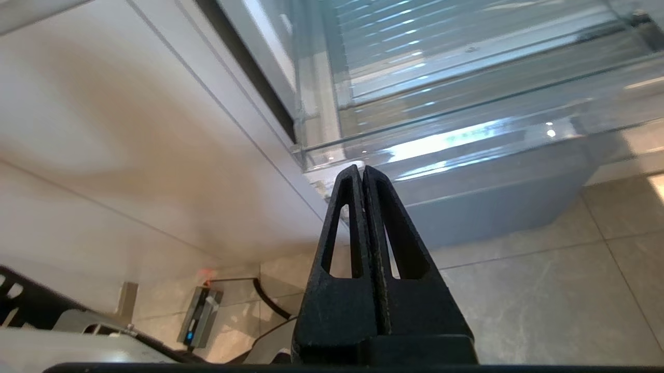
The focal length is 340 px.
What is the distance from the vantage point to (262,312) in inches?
52.93

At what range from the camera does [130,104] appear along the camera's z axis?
0.554 metres

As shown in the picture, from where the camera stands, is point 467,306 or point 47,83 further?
point 467,306

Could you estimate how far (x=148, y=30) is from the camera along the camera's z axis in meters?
0.449

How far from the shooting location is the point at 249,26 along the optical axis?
0.446 m

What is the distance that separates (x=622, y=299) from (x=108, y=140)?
4.724 ft

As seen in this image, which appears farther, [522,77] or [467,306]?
[467,306]

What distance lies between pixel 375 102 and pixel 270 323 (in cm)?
104.5

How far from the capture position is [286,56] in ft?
1.638

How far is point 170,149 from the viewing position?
0.667 meters

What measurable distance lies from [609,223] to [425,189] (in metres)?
0.824

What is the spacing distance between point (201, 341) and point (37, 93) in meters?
1.128

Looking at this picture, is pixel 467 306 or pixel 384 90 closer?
pixel 384 90

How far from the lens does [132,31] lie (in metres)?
0.445

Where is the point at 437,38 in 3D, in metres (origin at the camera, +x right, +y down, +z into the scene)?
(0.164, -0.228, 0.523)

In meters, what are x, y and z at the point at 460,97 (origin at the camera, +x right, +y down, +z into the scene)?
(0.209, -0.141, 0.544)

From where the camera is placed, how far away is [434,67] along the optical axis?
1.792ft

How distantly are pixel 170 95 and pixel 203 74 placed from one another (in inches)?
2.84

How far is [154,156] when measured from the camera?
676mm

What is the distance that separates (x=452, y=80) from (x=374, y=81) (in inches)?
5.16

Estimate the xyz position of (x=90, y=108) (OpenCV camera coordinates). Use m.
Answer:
(-0.393, -0.124, 0.548)
